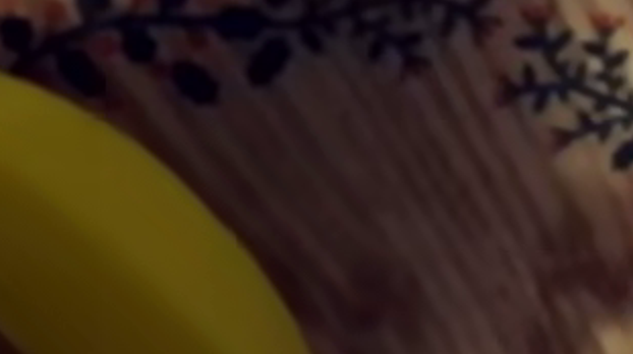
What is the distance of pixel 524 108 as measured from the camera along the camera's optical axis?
0.119 meters

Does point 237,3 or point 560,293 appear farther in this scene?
point 560,293

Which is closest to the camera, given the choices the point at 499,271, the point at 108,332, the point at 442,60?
the point at 108,332

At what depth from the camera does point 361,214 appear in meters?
0.124

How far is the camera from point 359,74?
0.367 ft

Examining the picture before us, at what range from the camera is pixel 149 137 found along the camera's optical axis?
11.0 cm

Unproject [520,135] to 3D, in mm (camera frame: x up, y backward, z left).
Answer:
(7, -121, -32)

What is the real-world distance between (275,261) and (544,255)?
4.7 cm

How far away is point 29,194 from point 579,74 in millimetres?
81

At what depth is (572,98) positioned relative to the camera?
4.68 inches

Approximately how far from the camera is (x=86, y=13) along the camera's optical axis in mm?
100

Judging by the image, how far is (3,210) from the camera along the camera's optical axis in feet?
0.273

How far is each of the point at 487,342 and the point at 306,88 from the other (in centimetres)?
6.2

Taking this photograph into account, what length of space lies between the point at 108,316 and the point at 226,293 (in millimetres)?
14

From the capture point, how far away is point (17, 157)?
83mm

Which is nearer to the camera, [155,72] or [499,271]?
[155,72]

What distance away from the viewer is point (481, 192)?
12.5cm

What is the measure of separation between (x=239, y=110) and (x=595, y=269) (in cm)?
7.1

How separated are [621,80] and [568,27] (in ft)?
0.045

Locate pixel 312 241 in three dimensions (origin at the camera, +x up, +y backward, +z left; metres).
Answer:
(-0.010, -0.125, 0.001)

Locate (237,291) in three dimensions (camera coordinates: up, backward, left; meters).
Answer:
(-0.014, -0.095, 0.010)

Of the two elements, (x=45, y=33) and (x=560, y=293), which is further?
(x=560, y=293)

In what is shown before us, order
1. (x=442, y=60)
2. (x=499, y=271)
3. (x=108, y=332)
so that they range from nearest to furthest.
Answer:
1. (x=108, y=332)
2. (x=442, y=60)
3. (x=499, y=271)
